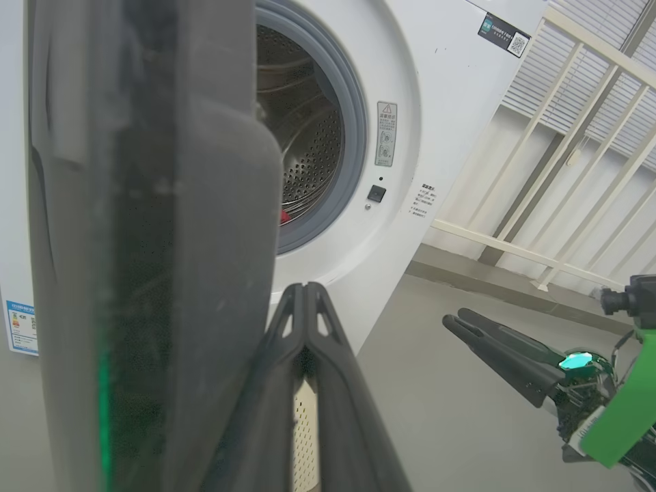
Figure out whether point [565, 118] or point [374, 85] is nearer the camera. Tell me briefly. Going with point [374, 85].
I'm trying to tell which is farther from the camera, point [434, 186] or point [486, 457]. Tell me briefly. Point [486, 457] is the farther one.
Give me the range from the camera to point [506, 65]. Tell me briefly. Around 41.2 centimeters.
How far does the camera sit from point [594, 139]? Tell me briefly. Roughly 143.8 centimeters from the viewpoint.
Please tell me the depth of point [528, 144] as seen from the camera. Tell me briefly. 145.4 centimeters.
